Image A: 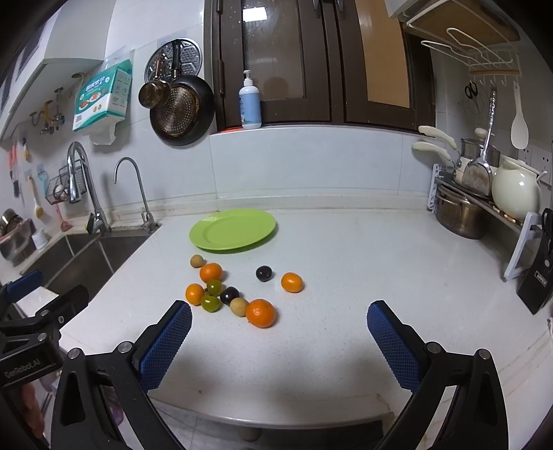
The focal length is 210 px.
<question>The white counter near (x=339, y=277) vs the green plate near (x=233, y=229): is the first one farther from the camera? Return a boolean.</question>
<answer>false</answer>
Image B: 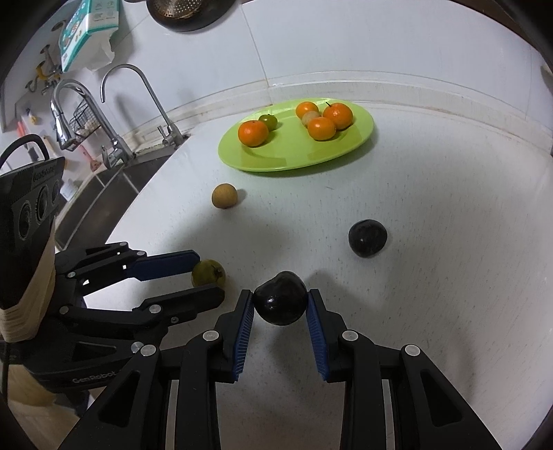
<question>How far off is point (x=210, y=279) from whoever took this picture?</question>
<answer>5.8 inches</answer>
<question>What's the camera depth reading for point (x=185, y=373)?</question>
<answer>2.2 inches</answer>
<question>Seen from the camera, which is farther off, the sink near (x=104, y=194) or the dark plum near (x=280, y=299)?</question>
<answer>the sink</answer>
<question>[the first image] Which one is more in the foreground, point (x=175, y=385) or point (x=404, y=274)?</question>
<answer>point (x=175, y=385)</answer>
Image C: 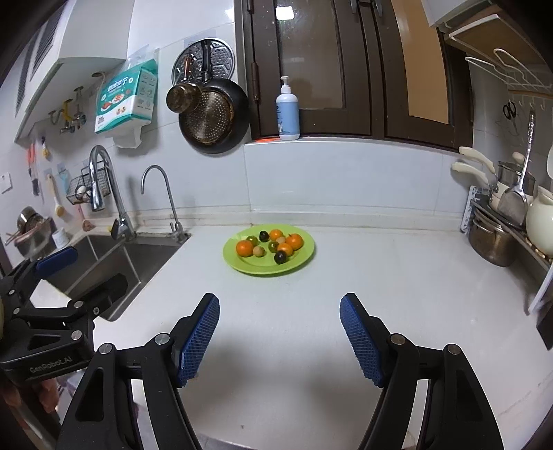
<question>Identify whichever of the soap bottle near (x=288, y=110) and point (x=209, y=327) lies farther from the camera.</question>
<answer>the soap bottle near (x=288, y=110)</answer>
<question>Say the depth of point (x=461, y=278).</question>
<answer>14.1 inches</answer>
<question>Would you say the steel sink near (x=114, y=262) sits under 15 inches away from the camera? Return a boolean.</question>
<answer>false</answer>
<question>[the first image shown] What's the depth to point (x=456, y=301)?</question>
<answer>10.5 inches</answer>
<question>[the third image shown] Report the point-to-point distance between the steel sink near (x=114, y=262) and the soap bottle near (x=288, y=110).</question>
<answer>27.9 inches</answer>
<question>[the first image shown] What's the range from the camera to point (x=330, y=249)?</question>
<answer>17.6 inches</answer>
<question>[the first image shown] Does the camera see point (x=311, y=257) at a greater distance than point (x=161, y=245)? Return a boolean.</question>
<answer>false</answer>
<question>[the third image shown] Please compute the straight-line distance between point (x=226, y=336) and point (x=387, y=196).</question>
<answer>21.4 inches</answer>
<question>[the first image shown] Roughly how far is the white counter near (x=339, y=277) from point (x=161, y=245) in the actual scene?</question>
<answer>17.4 inches</answer>
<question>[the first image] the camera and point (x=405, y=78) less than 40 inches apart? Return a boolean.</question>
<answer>true</answer>
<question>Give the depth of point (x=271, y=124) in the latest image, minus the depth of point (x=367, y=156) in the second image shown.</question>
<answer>13.9 inches</answer>
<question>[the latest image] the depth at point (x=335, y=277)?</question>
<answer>16.6 inches</answer>
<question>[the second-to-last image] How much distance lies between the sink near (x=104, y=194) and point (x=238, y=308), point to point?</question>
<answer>26.3 inches</answer>
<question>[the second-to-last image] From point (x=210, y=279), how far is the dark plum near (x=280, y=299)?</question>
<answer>2.6 inches</answer>
